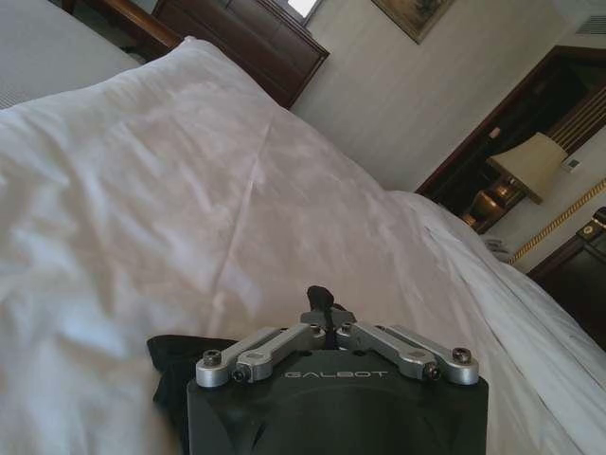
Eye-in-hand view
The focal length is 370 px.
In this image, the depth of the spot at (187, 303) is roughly 13.7 inches.
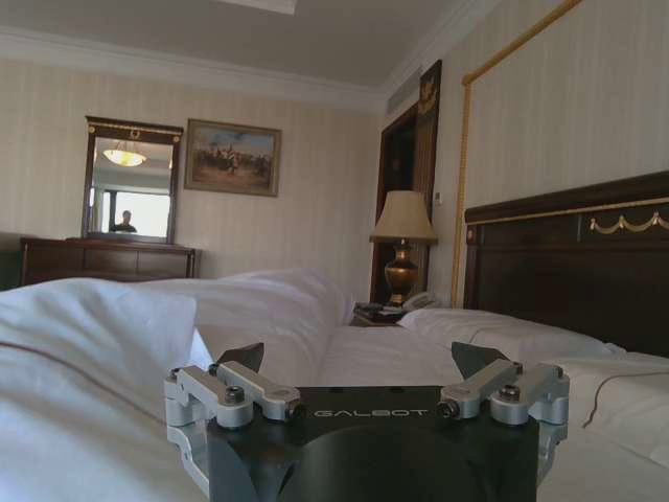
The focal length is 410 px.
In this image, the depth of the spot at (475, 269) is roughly 82.0 inches.
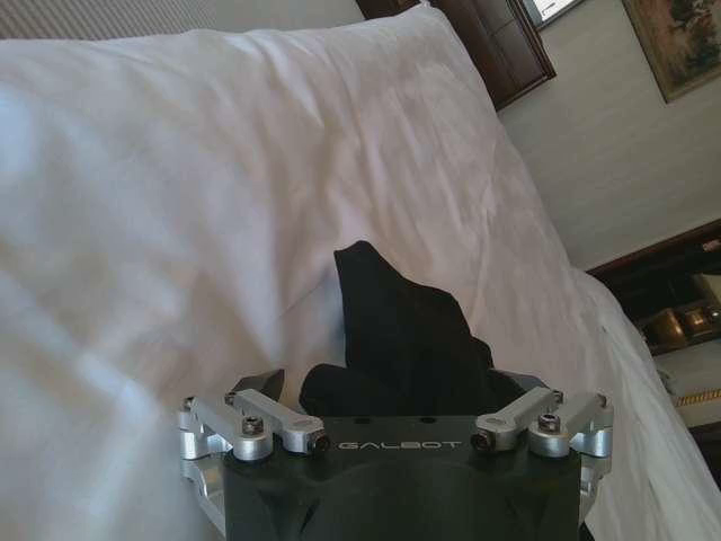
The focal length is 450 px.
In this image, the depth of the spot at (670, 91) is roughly 111.3 inches.
